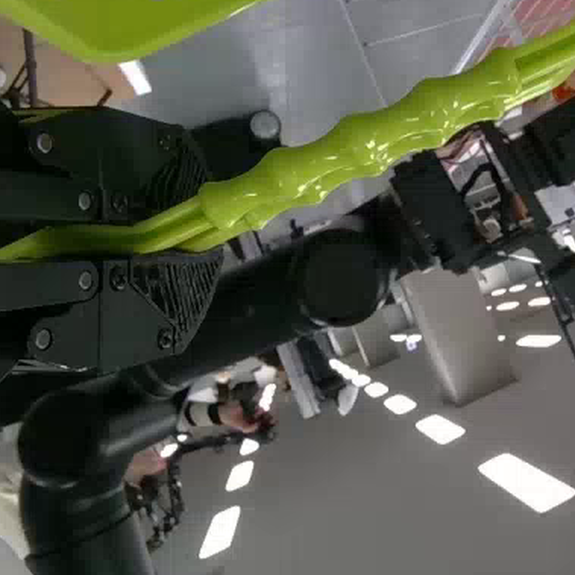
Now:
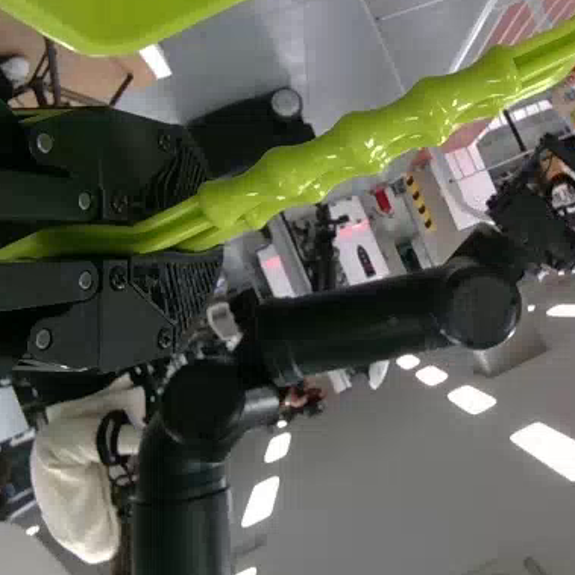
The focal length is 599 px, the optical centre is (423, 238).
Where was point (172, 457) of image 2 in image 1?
moved
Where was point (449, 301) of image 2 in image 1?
moved
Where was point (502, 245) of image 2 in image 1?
moved
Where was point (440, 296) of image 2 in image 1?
moved
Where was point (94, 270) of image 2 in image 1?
on the gripper
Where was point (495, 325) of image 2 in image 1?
moved
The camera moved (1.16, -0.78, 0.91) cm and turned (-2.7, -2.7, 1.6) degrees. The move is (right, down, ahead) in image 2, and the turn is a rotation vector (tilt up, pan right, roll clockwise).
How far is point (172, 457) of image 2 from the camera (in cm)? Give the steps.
Match in image 1: it moved, so can't triangulate
Depth by eye ≈ 47.1 cm
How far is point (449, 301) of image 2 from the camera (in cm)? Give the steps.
Match in image 1: it moved, so can't triangulate
Depth by eye ≈ 50.0 cm
